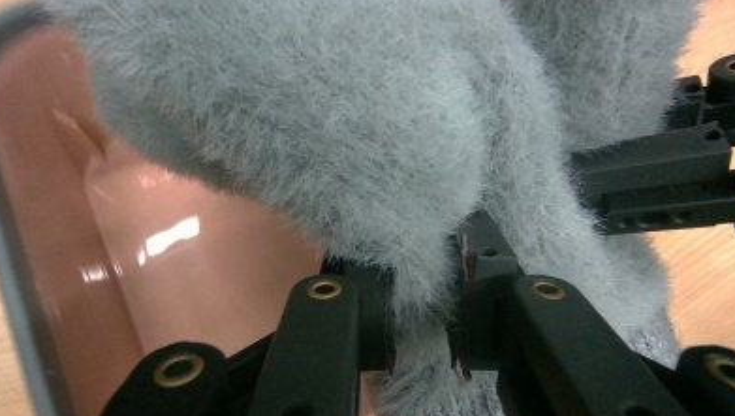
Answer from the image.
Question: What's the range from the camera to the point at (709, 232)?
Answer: 304 mm

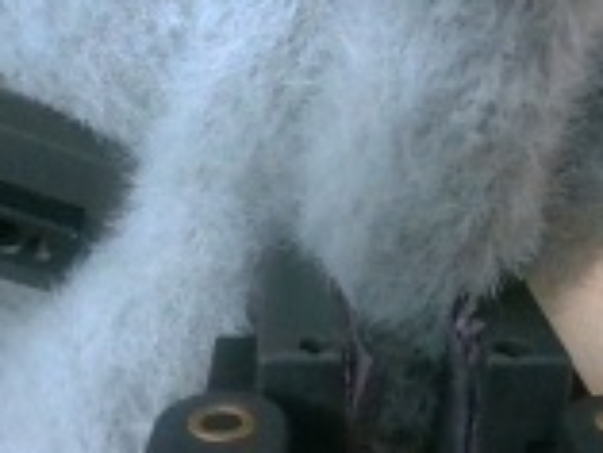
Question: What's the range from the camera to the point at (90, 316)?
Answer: 108 mm

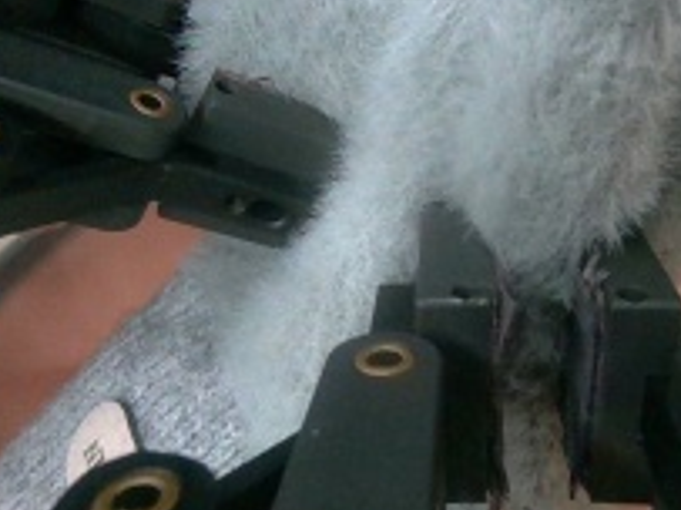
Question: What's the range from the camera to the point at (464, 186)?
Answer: 95 mm

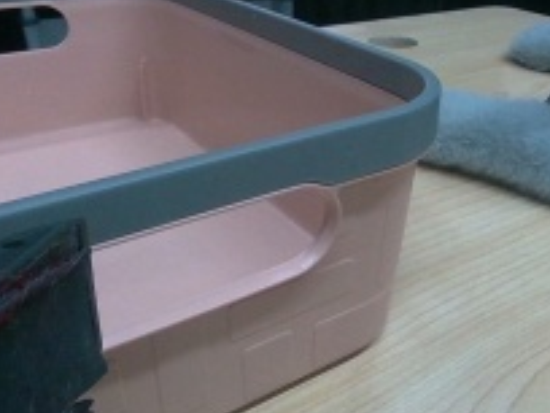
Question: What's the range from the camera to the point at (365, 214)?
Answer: 165 mm

